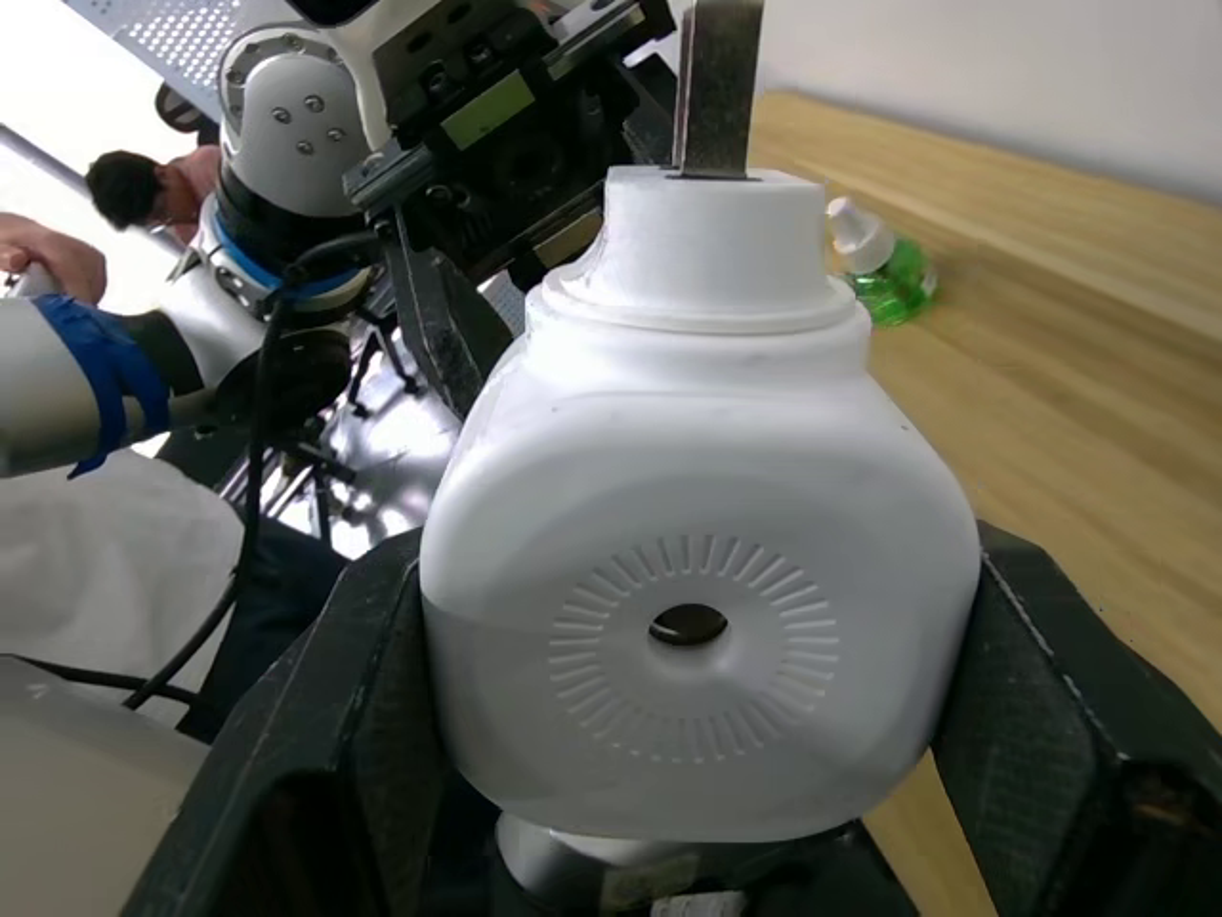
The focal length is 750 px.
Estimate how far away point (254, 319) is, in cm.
30.4
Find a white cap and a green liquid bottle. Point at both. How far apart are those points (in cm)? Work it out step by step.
White cap: pixel (863, 239), depth ~ 38.7 cm
Green liquid bottle: pixel (892, 277), depth ~ 39.8 cm
Gap in the image plane ~ 2.6 cm
Depth gap = 39.8 - 38.7 = 1.1 cm
Distance = sqrt(gap in the image plane**2 + depth gap**2) = sqrt(2.6**2 + 1.1**2) = 2.8 cm
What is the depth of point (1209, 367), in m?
0.306
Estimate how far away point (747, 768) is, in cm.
8.3
